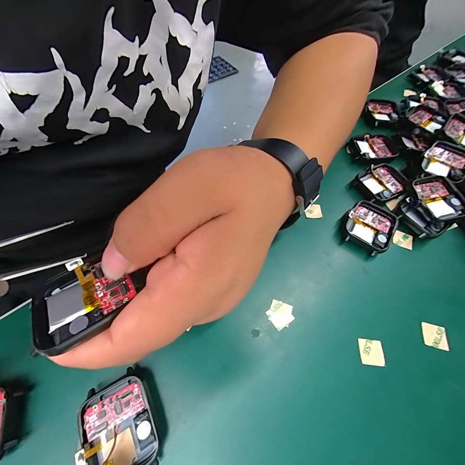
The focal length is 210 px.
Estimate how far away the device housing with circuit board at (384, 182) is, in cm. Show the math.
Opposite edges: (370, 165), (400, 195)
Physical size ≈ 4.1 cm
Size in pixels = √((400 - 370)² + (195 - 165)²) = 42 px
Depth = focal length × physical size / size in pixels = 210 × 4.1 / 42 = 20.5 cm
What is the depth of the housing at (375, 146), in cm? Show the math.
Opposite edges: (345, 146), (398, 151)
Physical size ≈ 5.8 cm
Size in pixels = √((398 - 345)² + (151 - 146)²) = 53 px
Depth = focal length × physical size / size in pixels = 210 × 5.8 / 53 = 23.0 cm
